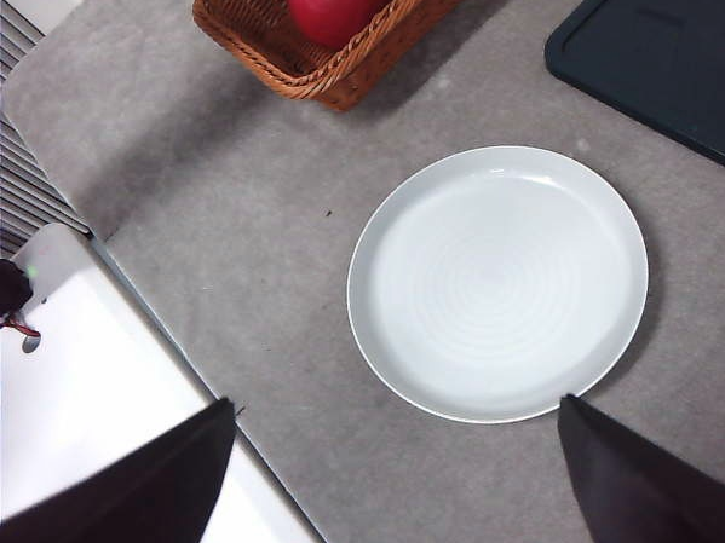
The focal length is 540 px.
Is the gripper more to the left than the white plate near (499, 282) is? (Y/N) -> Y
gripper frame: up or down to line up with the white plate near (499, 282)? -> down
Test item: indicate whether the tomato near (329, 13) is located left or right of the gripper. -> left
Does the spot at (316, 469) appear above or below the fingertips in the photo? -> below
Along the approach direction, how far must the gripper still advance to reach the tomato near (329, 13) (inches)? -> ~14.2in
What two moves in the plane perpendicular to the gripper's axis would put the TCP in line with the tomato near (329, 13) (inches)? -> left: 2.0in, up: 4.4in
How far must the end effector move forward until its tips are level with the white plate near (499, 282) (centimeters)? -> ~22.2cm
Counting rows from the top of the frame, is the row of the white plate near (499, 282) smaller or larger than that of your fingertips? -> smaller
